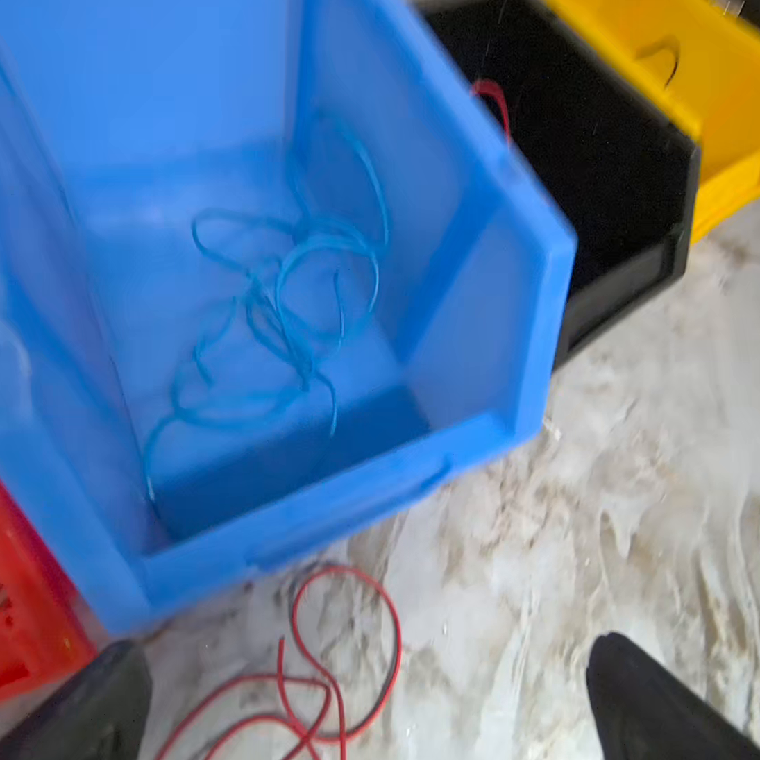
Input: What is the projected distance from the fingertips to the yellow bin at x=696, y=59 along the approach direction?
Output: 29.7 cm or so.
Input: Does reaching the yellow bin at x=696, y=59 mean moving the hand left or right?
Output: Right!
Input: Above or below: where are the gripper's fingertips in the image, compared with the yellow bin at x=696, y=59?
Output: In the image, the gripper's fingertips are below the yellow bin at x=696, y=59.
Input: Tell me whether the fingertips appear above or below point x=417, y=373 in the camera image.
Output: The fingertips appear below point x=417, y=373 in the camera image.
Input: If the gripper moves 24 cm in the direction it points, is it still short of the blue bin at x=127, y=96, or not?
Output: No.
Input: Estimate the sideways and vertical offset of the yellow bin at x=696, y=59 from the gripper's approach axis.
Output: Move the gripper 21.2 cm right and 13.4 cm up.
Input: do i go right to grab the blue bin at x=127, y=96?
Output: No.
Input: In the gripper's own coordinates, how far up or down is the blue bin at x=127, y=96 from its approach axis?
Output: In the gripper's frame, the vertical correction needed to align with the blue bin at x=127, y=96 is 10.6 cm up.
